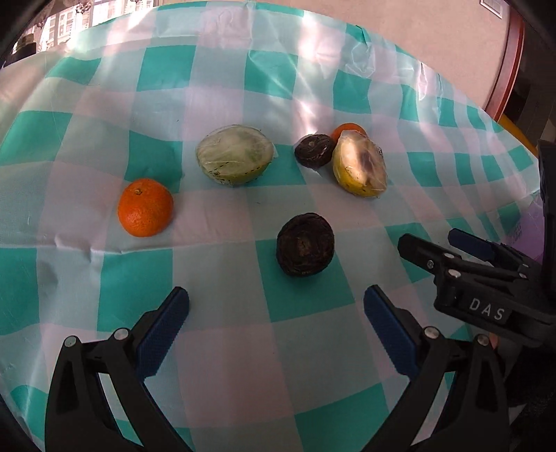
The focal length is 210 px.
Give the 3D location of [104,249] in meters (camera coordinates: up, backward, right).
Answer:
(-0.015, -0.116, -0.123)

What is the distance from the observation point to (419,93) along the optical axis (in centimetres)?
23.5

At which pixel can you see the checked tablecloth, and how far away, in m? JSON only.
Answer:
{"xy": [299, 348], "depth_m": 0.106}

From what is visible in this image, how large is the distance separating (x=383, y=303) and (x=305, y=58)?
9.79 inches

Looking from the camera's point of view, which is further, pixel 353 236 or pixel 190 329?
pixel 353 236

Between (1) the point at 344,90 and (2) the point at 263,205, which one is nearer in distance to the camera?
(2) the point at 263,205

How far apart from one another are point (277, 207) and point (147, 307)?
120 millimetres

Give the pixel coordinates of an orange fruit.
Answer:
(349,126)

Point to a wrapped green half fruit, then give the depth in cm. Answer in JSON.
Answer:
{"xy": [235, 155], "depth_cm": 15.5}

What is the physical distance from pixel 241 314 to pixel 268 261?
39 millimetres

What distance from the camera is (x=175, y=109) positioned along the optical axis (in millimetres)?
166

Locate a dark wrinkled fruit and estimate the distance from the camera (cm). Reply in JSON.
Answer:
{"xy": [305, 249], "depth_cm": 12.5}

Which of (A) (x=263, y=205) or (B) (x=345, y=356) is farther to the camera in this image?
(A) (x=263, y=205)

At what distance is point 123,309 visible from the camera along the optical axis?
100 mm

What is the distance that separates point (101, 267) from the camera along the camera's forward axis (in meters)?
0.11

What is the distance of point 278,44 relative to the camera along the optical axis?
0.558 feet

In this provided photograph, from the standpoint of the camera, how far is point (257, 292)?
0.12 metres

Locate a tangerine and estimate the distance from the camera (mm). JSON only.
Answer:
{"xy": [145, 207], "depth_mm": 116}

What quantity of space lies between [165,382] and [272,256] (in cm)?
10.4

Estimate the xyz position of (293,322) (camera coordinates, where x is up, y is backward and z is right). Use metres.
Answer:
(-0.054, -0.115, 0.010)

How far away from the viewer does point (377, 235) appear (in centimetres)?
16.6

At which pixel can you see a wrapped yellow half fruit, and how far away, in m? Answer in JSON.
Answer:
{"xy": [360, 168], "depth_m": 0.170}

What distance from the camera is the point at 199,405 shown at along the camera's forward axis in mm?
77
